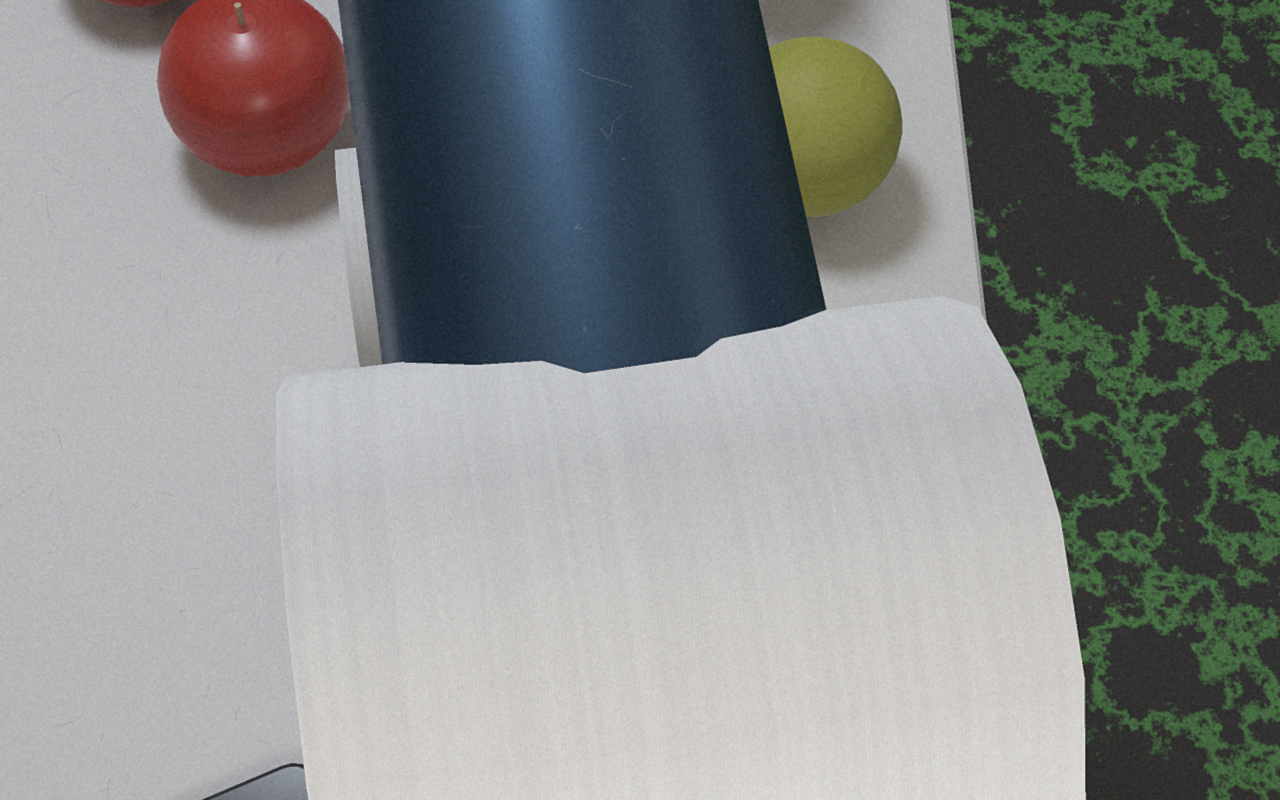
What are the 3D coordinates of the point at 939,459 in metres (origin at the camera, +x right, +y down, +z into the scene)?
(0.038, 0.007, 0.258)

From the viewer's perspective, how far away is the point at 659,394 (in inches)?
10.50

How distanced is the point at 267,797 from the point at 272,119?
0.257 metres

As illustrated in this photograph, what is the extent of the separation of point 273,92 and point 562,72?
505 mm

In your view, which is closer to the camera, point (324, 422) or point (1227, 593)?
point (324, 422)

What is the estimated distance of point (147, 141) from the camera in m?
0.835

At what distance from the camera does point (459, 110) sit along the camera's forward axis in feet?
0.963

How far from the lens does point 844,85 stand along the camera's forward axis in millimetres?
768

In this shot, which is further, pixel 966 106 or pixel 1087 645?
pixel 966 106

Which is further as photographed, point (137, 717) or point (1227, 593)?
point (1227, 593)

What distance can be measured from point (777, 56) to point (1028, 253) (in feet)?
3.781

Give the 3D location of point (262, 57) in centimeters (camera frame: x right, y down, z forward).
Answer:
(-14.2, -12.9, 77.3)

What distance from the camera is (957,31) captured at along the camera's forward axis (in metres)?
2.024

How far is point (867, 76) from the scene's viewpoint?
775 millimetres

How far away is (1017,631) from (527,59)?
10.7 cm

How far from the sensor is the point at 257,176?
81.0 cm

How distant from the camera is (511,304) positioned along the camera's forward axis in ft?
0.918
